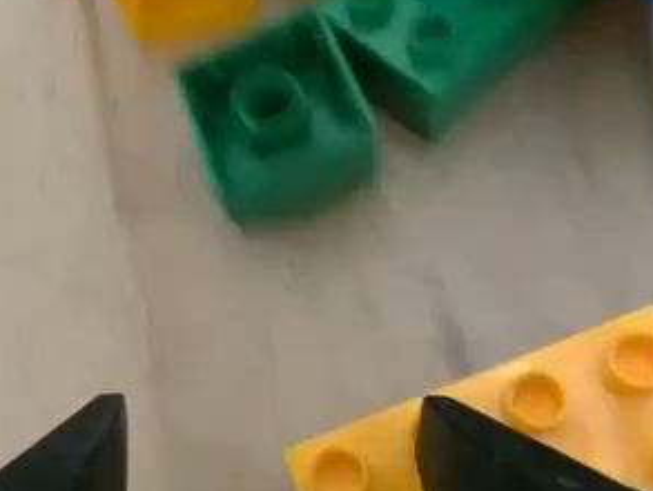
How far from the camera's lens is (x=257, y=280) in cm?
15.5

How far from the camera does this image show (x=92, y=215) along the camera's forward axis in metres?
0.167

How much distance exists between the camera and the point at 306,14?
14.7 centimetres

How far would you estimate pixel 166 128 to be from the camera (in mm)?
173

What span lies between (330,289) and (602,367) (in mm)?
54

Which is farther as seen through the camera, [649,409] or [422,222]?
[422,222]

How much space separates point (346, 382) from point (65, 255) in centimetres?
7.2

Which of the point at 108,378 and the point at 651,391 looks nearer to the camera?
the point at 651,391

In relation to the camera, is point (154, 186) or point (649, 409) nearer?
point (649, 409)

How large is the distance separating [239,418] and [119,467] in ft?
0.187

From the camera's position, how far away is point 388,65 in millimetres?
147

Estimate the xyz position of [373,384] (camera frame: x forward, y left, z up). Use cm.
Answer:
(14.4, -0.9, -2.7)

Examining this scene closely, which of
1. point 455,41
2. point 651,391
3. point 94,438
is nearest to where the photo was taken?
point 94,438

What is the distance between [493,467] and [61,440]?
0.051 meters

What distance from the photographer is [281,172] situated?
0.465 ft

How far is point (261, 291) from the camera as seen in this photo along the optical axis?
0.154m

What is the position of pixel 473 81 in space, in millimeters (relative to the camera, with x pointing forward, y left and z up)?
(151, -28, 32)

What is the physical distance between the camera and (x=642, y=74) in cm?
16.1

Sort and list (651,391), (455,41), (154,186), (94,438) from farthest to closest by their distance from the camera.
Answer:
(154,186) > (455,41) > (651,391) > (94,438)

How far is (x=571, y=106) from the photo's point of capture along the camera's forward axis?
0.160 m

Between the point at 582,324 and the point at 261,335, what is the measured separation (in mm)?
61

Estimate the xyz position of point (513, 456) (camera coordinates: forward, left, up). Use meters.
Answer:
(0.087, -0.021, -0.025)
